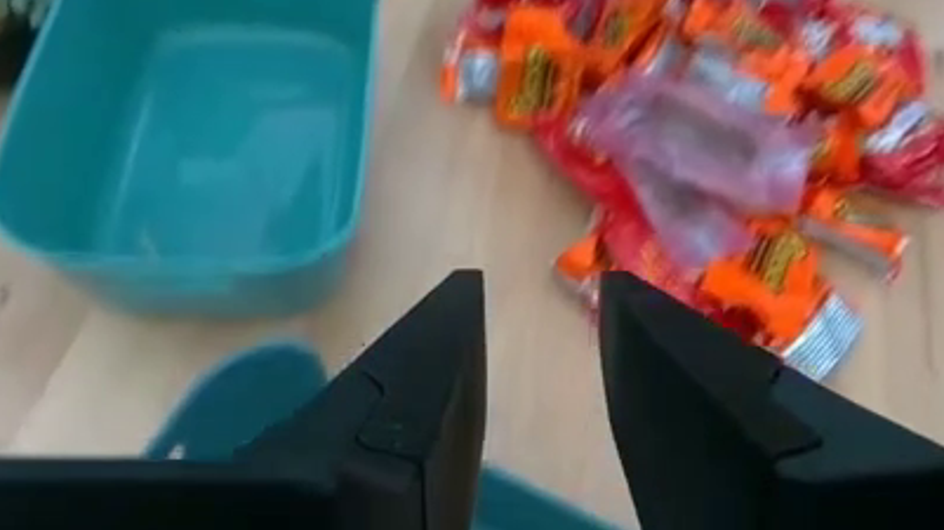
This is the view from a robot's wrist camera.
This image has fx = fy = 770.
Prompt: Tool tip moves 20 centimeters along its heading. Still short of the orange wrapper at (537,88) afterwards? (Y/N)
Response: Y

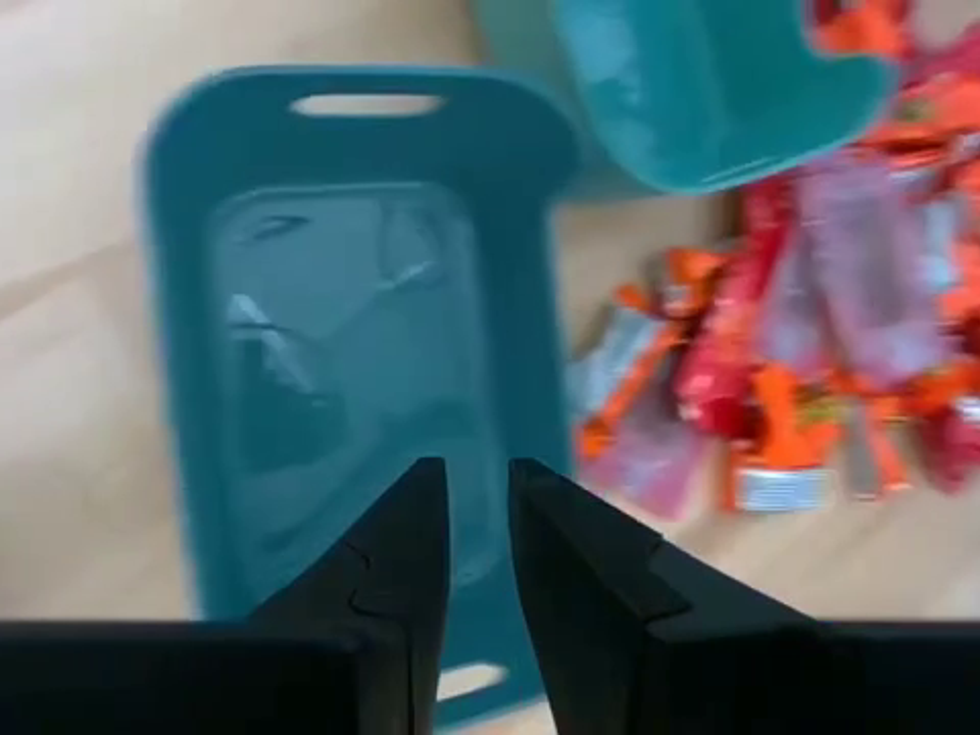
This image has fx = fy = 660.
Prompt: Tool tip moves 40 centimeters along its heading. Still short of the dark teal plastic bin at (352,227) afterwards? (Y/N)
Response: N

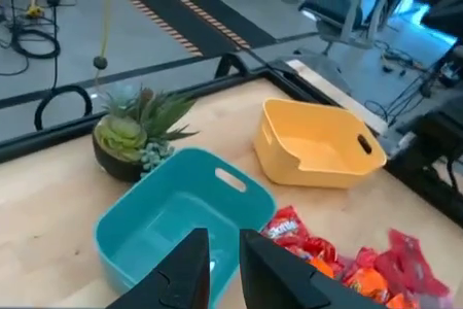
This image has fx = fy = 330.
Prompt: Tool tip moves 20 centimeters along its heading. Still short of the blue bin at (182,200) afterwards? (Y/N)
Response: Y

